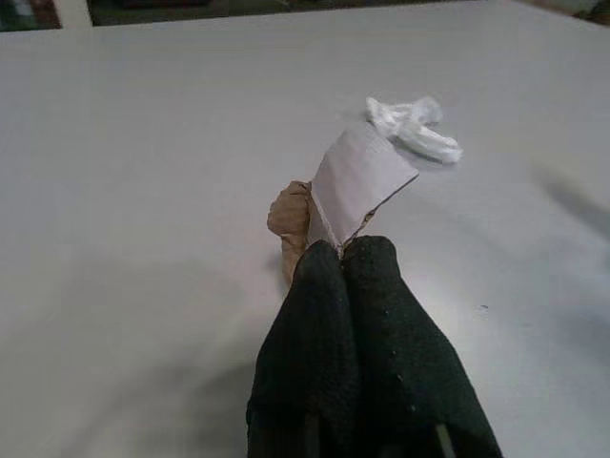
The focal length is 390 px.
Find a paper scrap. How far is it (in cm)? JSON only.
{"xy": [358, 181], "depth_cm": 10.6}
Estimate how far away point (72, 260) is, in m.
0.212
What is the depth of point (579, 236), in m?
0.276
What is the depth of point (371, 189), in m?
0.103
